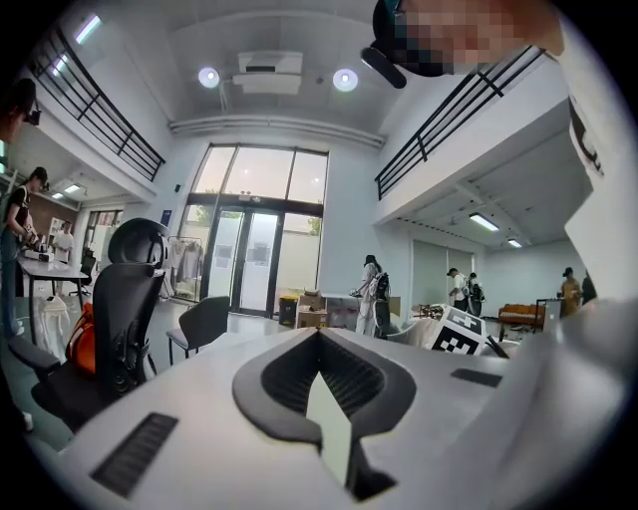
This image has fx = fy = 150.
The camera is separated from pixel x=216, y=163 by 3338 mm.
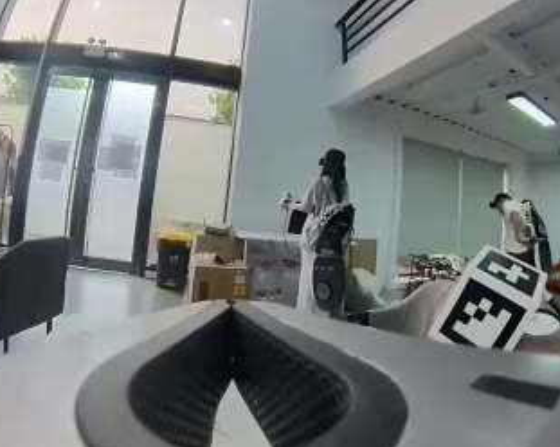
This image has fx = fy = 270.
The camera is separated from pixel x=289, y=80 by 3110 mm.
